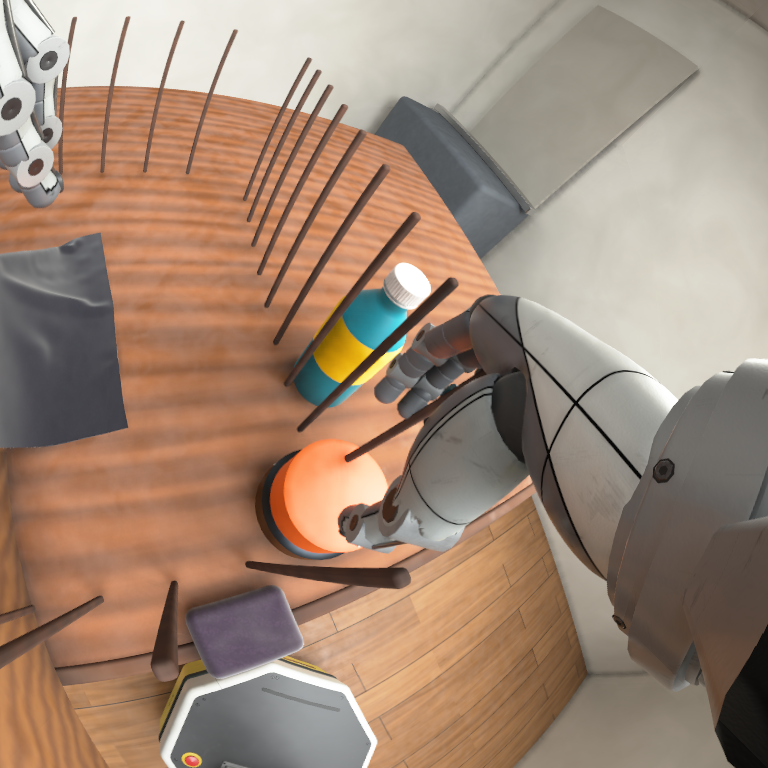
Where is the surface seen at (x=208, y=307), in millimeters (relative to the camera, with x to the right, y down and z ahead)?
(-196, -85, 355)

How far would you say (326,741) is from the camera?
553 millimetres

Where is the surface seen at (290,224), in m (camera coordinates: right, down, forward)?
(-0.142, -0.242, 0.485)

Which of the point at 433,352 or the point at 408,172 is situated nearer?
the point at 433,352

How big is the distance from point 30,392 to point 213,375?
0.188m

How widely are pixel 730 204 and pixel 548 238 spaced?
0.932m

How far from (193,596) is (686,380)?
1.663 meters

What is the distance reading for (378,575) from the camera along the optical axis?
0.095 m

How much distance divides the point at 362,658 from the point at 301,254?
47.54 inches

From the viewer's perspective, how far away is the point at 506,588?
1384 millimetres

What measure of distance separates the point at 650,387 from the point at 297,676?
0.942 m

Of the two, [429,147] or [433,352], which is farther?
[429,147]

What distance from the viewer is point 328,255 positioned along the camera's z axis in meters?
0.270

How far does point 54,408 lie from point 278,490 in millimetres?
224

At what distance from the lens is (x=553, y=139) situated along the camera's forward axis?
132.7 centimetres

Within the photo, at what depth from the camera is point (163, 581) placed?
0.720 ft

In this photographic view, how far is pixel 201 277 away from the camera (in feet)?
1.196

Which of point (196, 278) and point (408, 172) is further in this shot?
point (408, 172)

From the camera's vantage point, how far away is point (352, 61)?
4.305 ft

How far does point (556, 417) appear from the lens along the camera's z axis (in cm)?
6.6

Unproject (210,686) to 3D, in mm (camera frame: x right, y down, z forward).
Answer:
(-389, 679, 516)

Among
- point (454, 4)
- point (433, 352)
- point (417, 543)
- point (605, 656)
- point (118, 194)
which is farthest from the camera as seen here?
point (605, 656)

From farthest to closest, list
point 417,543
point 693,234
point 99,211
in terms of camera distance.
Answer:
point 693,234, point 99,211, point 417,543
